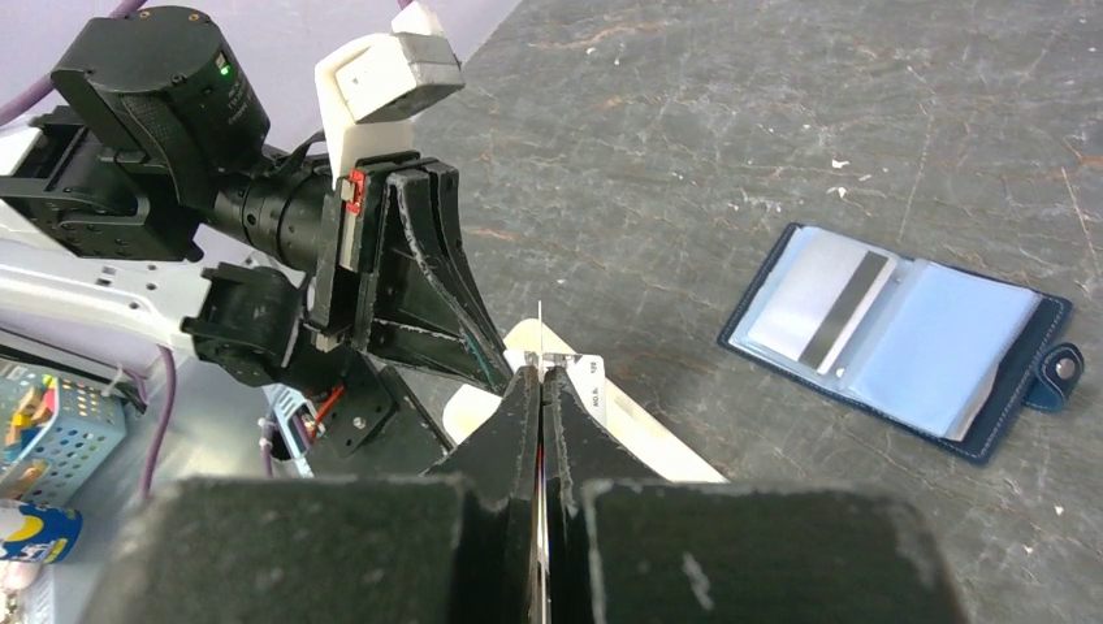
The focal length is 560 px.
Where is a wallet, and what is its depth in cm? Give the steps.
Position in the image: (917, 338)
Edges: (873, 415), (941, 265)
Size in the image = √((941 - 873)² + (415 - 265)²) = 165 px
Actual size ≈ 9.9 cm
Depth = focal length · actual size / size in the image = 560 · 9.9 / 165 = 33.6 cm
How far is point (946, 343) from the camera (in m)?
0.305
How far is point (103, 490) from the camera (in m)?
0.679
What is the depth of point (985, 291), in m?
0.307
